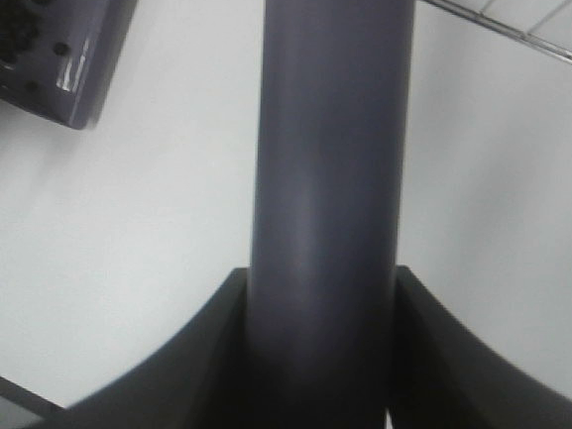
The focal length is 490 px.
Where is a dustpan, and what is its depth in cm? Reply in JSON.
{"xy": [85, 43], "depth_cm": 35.2}
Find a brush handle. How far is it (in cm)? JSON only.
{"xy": [331, 153], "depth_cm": 9.3}
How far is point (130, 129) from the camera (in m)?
0.374
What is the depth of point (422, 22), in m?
0.366
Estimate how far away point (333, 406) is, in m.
0.093
